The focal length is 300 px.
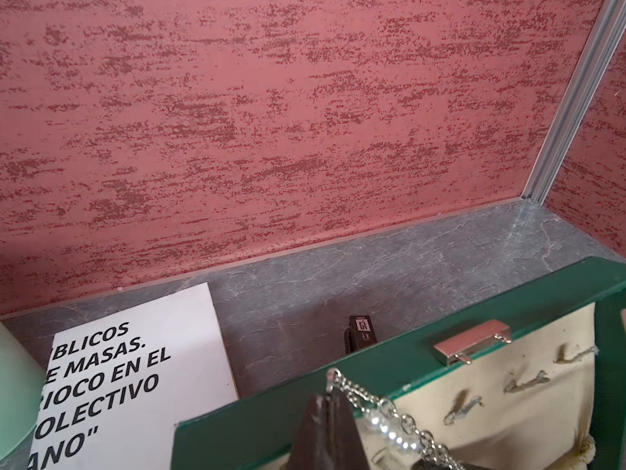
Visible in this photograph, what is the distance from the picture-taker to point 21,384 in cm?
28.8

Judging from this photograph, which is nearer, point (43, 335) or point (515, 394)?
point (515, 394)

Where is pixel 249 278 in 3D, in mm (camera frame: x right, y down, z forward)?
(-92, 60, 445)

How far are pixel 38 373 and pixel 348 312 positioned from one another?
0.332m

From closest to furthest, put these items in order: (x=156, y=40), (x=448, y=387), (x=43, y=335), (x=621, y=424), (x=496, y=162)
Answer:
(x=448, y=387), (x=621, y=424), (x=156, y=40), (x=43, y=335), (x=496, y=162)

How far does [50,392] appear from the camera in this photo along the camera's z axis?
0.919 feet

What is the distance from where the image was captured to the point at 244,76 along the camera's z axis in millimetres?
363

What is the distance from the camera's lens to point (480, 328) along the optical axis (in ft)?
0.407

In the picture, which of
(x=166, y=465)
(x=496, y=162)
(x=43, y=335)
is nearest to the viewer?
(x=166, y=465)

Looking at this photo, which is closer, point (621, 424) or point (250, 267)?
point (621, 424)

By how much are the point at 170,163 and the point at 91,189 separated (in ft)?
0.308

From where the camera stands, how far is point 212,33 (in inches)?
13.01

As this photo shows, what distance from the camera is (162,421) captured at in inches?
10.14

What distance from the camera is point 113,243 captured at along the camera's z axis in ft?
1.384

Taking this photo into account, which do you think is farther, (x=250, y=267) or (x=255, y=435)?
(x=250, y=267)

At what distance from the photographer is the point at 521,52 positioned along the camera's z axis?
467 mm

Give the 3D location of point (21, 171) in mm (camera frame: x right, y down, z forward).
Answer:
(-317, -65, 345)

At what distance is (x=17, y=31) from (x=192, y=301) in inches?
11.16

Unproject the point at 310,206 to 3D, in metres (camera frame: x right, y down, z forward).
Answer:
(-0.003, -0.044, 0.495)

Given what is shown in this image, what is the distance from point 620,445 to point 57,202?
0.553 m

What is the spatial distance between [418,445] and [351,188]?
40.4cm

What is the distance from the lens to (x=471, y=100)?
1.596ft

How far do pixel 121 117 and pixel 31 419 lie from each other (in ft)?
0.962
